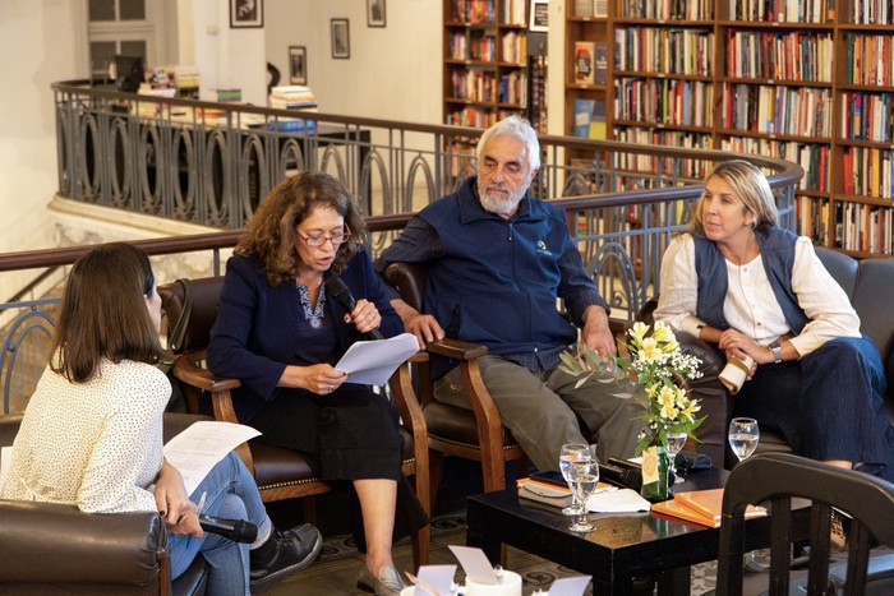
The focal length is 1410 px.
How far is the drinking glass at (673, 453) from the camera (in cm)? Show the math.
Edge pixels: (677, 433), (674, 483)
Real size ≈ 11.1 cm
Size in the image = √((677 - 674)² + (483 - 433)²) = 50 px
Distance = focal length · real size / size in the image = 1410 · 11.1 / 50 = 313.0 cm
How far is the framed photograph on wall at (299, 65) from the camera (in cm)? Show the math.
Edge pixels: (297, 45), (298, 85)
Real size ≈ 37.0 cm
Size in the image = √((298 - 297)² + (85 - 45)²) = 40 px
Distance = focal length · real size / size in the image = 1410 · 37.0 / 40 = 1304.2 cm
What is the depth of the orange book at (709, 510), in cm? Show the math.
Edge pixels: (651, 506), (766, 515)
Real size ≈ 24.4 cm
Size in the image = √((766 - 651)² + (515 - 506)²) = 115 px
Distance = focal length · real size / size in the image = 1410 · 24.4 / 115 = 299.2 cm
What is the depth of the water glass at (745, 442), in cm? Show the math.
Edge pixels: (742, 417), (742, 462)
Real size ≈ 9.9 cm
Size in the image = 462 - 417 = 45 px
Distance = focal length · real size / size in the image = 1410 · 9.9 / 45 = 310.2 cm
